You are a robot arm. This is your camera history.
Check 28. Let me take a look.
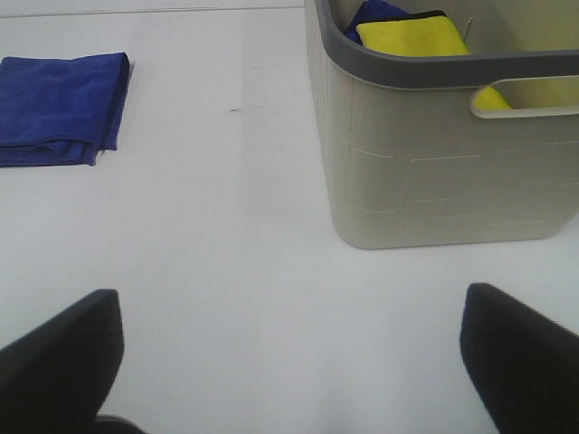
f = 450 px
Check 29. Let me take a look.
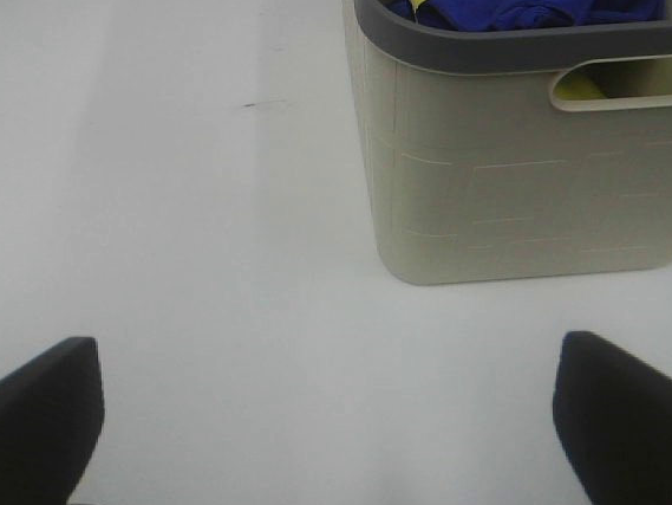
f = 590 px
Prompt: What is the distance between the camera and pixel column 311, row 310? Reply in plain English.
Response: Around 41.1 cm.

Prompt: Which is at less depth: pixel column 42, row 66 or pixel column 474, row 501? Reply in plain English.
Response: Pixel column 474, row 501 is the nearer one.

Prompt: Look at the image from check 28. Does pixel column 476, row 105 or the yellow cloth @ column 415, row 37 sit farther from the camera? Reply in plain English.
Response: The yellow cloth @ column 415, row 37 is further away.

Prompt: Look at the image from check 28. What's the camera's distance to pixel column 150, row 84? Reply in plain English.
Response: I'd say 57.6 cm.

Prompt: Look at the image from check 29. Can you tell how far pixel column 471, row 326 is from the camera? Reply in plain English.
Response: Roughly 40.2 cm from the viewpoint.

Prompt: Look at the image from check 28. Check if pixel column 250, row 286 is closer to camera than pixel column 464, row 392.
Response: no

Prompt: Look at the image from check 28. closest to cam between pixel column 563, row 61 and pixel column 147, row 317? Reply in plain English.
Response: Closer: pixel column 563, row 61

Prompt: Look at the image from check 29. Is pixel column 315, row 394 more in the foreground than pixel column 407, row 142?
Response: no

